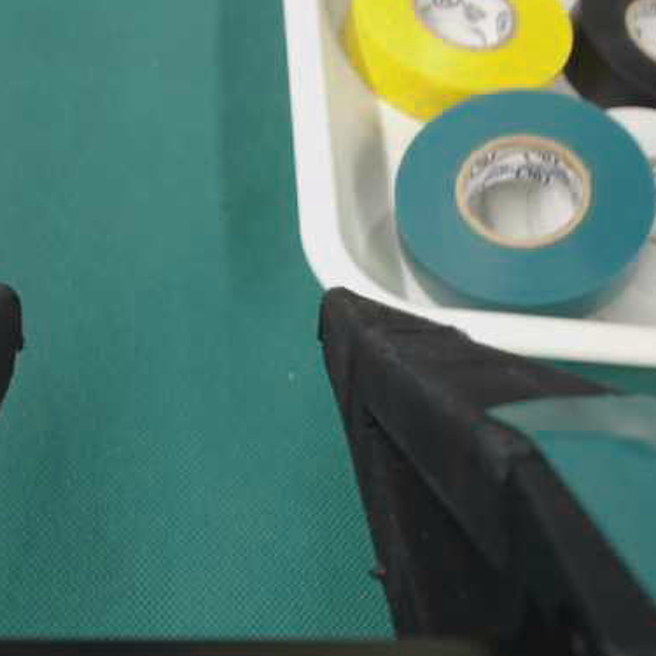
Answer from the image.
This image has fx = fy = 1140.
the teal roll seen at (523, 196) distance from viewpoint	35.1 centimetres
estimated width of the teal roll seen at (523, 196)	7.1 centimetres
